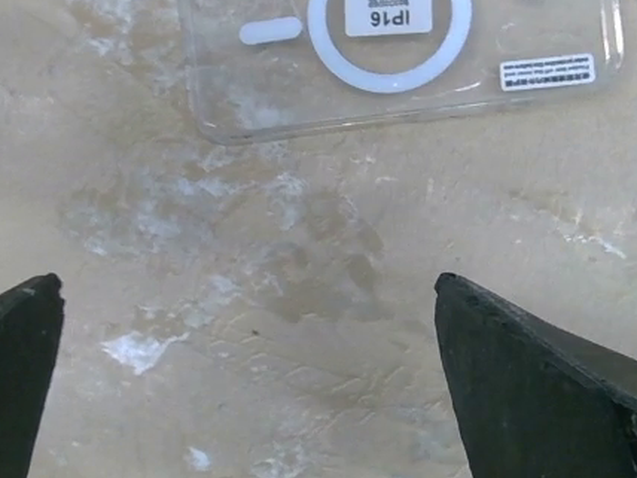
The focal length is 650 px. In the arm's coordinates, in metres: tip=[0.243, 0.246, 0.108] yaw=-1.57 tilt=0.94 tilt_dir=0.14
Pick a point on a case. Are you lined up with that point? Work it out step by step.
Case: at (524, 32)
Spot straight below the gripper: (292, 312)
Gap right in the image ~ 0.085 m
Gap up in the image ~ 0.099 m
Image right, in the arm's axes = (cos(yaw), sin(yaw)) = (cos(-1.57), sin(-1.57)) = (0.001, -1.000)
Image up, in the arm's axes = (-sin(yaw), cos(yaw)) = (1.000, 0.001)
Move = gap right * image right + gap up * image up = 0.085 * (0.001, -1.000) + 0.099 * (1.000, 0.001) = (0.099, -0.085) m
New position = tip + move = (0.243, 0.246) + (0.099, -0.085) = (0.342, 0.161) m
Distance to move = sqrt(0.099**2 + (-0.085)**2) = 0.130 m
Lined up (within 0.02 m)? 0.130 >= 0.02, so no
